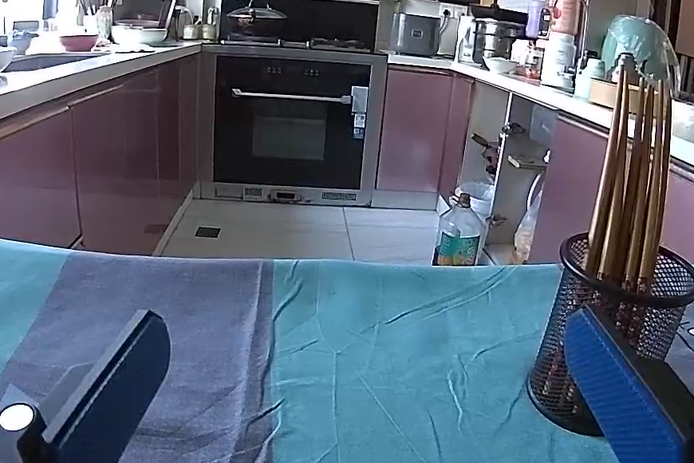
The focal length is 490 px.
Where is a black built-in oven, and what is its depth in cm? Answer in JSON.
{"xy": [298, 128], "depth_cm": 236.4}
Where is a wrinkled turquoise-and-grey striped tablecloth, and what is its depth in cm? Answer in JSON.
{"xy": [362, 376], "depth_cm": 28.2}
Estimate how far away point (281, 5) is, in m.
2.532
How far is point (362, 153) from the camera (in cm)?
244.3
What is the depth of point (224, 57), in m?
2.210
